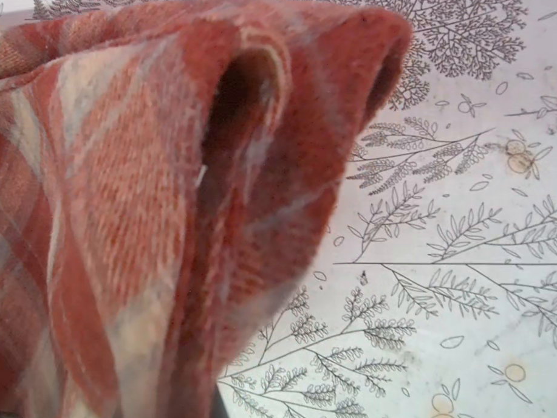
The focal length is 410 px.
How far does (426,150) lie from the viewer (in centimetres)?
24.7

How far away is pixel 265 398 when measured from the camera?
0.245m

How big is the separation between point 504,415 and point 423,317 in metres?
0.054

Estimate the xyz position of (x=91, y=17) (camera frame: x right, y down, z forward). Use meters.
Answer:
(-0.122, -0.119, 0.240)

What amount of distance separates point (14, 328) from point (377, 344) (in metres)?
0.210

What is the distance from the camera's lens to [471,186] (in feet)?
0.813

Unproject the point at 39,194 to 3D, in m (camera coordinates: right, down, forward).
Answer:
(-0.148, -0.008, 0.229)

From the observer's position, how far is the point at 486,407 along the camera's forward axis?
0.248m

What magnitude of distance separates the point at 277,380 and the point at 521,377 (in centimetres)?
11.7

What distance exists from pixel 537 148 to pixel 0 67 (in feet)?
1.028

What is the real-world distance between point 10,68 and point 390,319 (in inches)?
10.52

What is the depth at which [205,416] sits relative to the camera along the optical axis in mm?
76

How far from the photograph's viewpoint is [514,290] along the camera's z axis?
24.8 centimetres

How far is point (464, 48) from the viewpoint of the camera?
24.8 cm

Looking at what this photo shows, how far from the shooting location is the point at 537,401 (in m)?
0.248

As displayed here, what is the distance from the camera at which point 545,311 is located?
24.8 cm

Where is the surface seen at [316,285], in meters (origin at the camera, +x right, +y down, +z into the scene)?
(0.018, 0.038, 0.245)

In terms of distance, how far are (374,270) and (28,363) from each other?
0.679 feet
